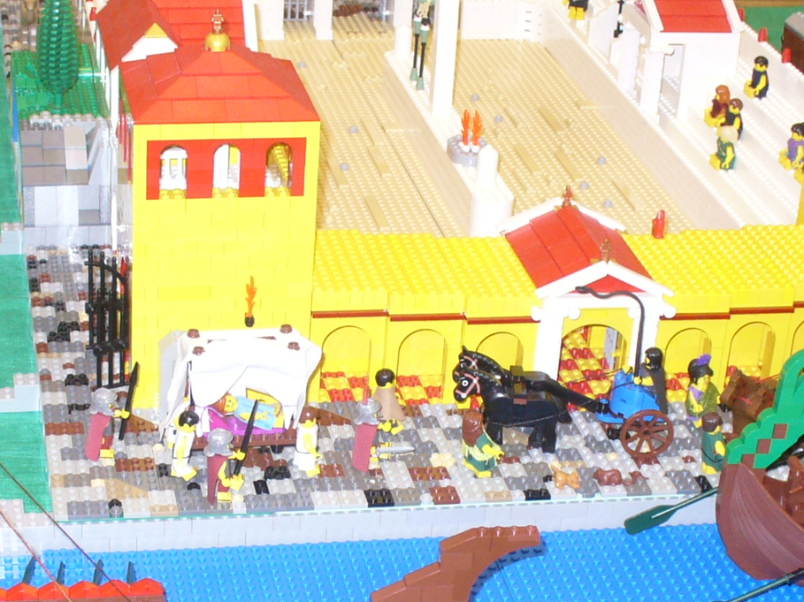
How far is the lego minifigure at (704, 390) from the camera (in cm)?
126.4
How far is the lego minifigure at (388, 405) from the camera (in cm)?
122.4
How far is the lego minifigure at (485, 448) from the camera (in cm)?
118.8
